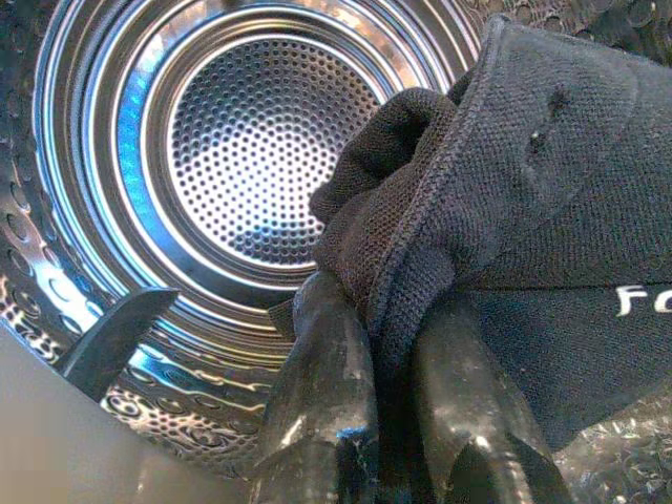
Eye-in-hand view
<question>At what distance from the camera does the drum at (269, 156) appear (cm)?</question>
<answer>59.8</answer>
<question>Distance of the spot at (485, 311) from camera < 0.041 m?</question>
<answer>No.</answer>
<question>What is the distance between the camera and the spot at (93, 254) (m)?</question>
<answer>0.498</answer>
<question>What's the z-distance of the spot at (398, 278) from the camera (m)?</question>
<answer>0.068</answer>
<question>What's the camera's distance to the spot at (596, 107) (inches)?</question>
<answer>3.0</answer>
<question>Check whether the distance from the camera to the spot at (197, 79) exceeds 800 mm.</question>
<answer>No.</answer>
